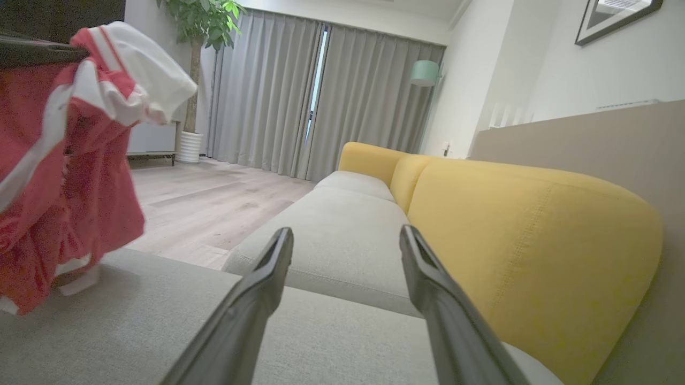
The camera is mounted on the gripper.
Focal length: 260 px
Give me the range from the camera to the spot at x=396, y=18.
About 312.1 cm.

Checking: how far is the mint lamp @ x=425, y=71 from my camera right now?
The camera is 280.5 cm from the mint lamp @ x=425, y=71.

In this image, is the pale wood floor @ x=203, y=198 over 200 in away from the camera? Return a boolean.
False

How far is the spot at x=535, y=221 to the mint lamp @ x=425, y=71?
It's about 281.8 cm.

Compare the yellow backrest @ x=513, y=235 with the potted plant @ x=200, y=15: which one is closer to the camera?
The yellow backrest is closer.

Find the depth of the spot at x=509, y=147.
Maybe 124.0 cm.

